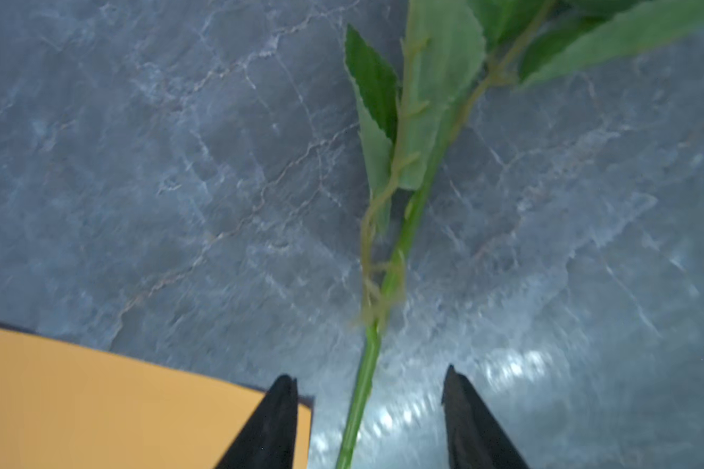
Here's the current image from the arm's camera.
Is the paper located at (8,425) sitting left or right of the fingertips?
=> left
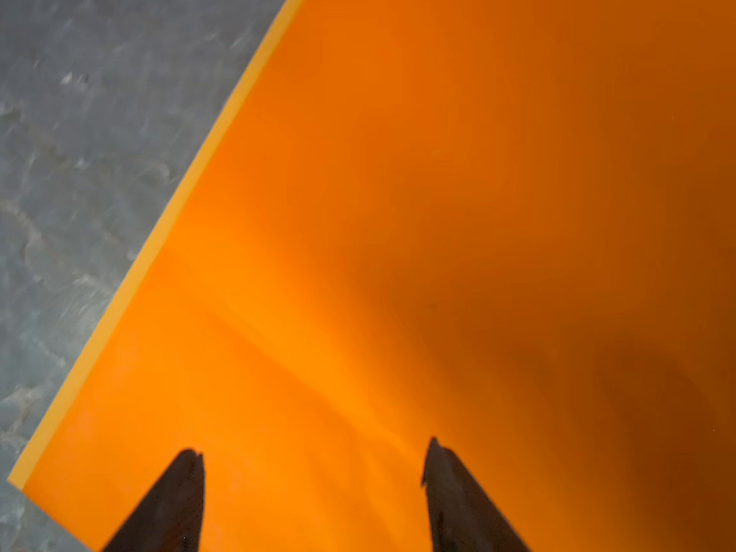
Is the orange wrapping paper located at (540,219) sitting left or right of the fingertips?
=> right
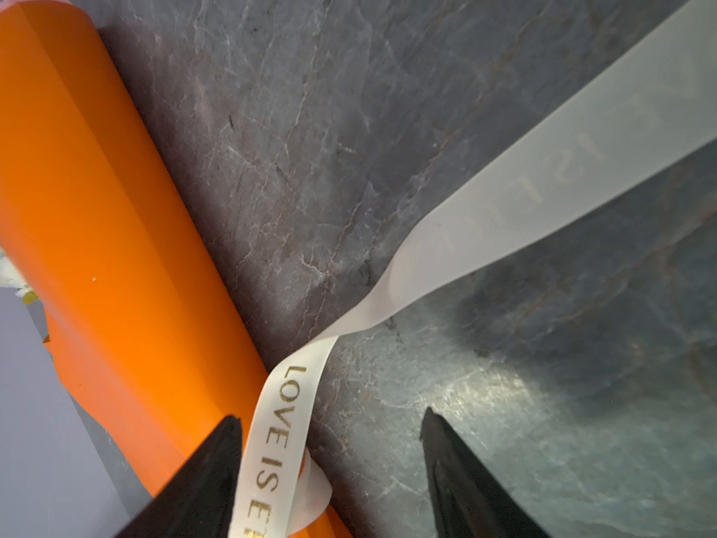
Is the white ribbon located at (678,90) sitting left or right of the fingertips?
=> right
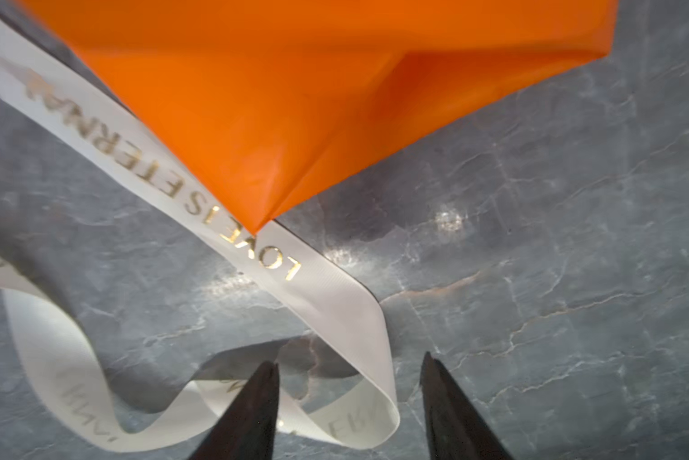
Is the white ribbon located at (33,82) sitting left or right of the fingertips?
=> left
